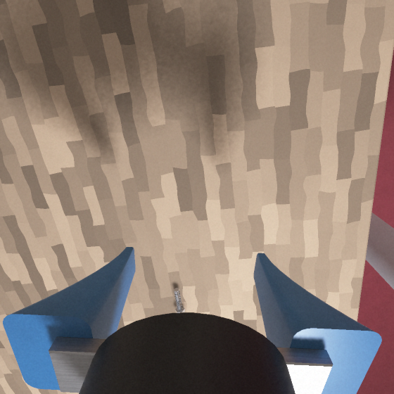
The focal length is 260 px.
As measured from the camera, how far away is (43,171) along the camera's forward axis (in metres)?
0.194

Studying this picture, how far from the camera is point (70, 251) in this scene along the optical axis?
221 millimetres

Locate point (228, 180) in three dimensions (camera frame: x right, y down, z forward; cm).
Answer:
(2.3, -1.2, 19.0)

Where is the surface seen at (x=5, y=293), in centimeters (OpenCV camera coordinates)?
(-18.1, 9.1, 24.2)

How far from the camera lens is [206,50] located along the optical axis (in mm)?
159

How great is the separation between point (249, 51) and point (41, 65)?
0.439 ft

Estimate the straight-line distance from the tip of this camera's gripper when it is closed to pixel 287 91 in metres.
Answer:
0.122

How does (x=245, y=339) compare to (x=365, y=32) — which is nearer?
(x=245, y=339)

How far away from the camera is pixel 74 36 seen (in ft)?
0.523

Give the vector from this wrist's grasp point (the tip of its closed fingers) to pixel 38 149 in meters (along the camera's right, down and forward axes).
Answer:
(-0.114, -0.072, 0.041)

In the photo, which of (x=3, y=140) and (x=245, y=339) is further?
(x=3, y=140)

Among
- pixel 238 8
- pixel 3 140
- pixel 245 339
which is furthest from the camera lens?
pixel 3 140

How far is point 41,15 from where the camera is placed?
156 mm

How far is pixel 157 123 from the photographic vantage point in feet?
0.581

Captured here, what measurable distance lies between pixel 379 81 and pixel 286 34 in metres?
0.067

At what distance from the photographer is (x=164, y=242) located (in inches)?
8.39

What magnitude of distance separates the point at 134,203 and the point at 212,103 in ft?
0.309

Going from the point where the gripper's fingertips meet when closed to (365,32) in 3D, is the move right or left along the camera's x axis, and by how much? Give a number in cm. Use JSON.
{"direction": "right", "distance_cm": 10.1}

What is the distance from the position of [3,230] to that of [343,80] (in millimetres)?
280

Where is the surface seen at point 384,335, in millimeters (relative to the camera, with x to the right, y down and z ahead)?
(1078, 799, 1473)

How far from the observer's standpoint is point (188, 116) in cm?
17.4

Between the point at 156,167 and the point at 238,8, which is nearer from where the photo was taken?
the point at 238,8

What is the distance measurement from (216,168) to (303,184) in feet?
0.214

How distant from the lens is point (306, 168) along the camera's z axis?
0.184m

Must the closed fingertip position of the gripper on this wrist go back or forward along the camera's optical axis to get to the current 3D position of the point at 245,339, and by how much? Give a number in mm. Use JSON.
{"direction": "back", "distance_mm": 76}

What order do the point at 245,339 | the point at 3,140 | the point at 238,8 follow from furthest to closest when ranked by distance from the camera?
the point at 3,140 > the point at 238,8 > the point at 245,339

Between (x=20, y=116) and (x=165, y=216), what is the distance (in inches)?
4.88
